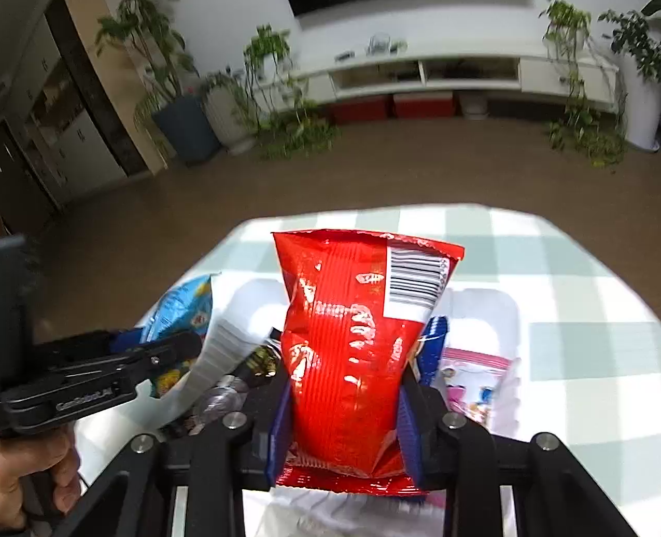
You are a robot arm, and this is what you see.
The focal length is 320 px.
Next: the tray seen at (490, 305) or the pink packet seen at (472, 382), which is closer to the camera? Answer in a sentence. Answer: Comparing the tray seen at (490, 305) with the pink packet seen at (472, 382), the nearer to the camera is the pink packet.
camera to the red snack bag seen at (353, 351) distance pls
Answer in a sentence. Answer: The camera sees the red snack bag seen at (353, 351) at a depth of 0.3 feet.
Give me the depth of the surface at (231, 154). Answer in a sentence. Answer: Along the camera's viewing axis, the surface at (231, 154) is 7.0 feet out.
